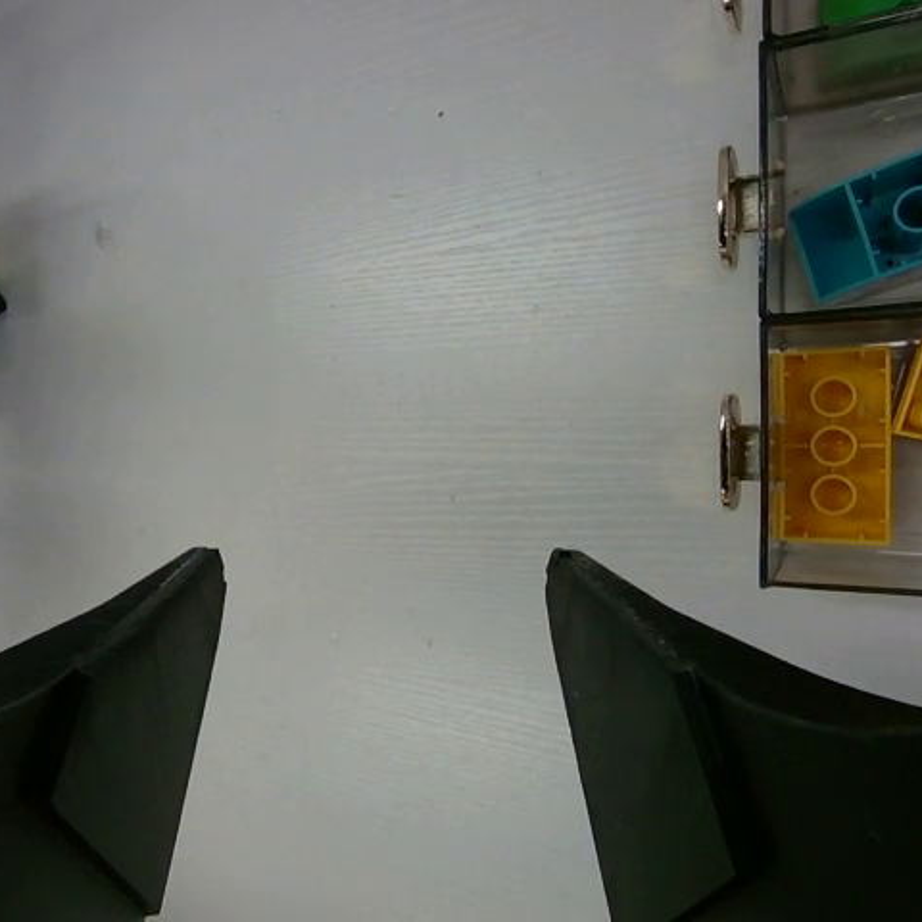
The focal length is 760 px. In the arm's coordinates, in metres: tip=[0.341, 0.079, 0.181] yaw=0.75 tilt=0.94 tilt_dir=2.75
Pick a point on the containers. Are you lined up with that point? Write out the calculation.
Containers: pixel (763, 191)
Going straight down, the gripper lands at: (612, 495)
Gap right in the image ~ 0.059 m
Gap up in the image ~ 0.094 m
Image right, in the arm's axes = (cos(yaw), sin(yaw)) = (cos(0.75), sin(0.75)) = (0.732, 0.682)
Image up, in the arm's axes = (-sin(yaw), cos(yaw)) = (-0.682, 0.732)
Move = gap right * image right + gap up * image up = 0.059 * (0.732, 0.682) + 0.094 * (-0.682, 0.732) = (-0.021, 0.109) m
Target = tip + move = (0.341, 0.079) + (-0.021, 0.109) = (0.320, 0.188) m
Length of the move = sqrt((-0.021)**2 + 0.109**2) = 0.111 m
Lined up (within 0.02 m)? 0.111 >= 0.02, so no
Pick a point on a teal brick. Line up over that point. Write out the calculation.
Teal brick: pixel (897, 216)
Going straight down, the gripper lands at: (612, 495)
Gap right in the image ~ 0.092 m
Gap up in the image ~ 0.087 m
Image right, in the arm's axes = (cos(yaw), sin(yaw)) = (cos(0.75), sin(0.75)) = (0.732, 0.682)
Image up, in the arm's axes = (-sin(yaw), cos(yaw)) = (-0.682, 0.732)
Move = gap right * image right + gap up * image up = 0.092 * (0.732, 0.682) + 0.087 * (-0.682, 0.732) = (0.008, 0.126) m
Target = tip + move = (0.341, 0.079) + (0.008, 0.126) = (0.349, 0.205) m
Length of the move = sqrt(0.008**2 + 0.126**2) = 0.126 m
Lined up before the move (within 0.02 m)? 0.126 >= 0.02, so no
